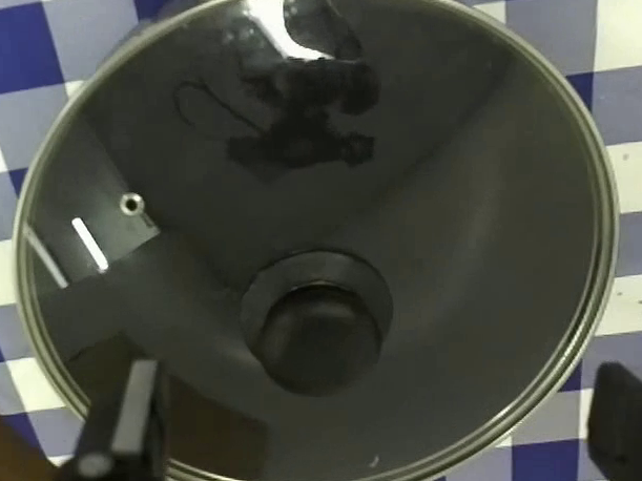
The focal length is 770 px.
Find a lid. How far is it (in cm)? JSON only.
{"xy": [349, 286], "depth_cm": 28.4}
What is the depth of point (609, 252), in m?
0.31
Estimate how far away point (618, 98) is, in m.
0.39
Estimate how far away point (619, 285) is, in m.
0.44
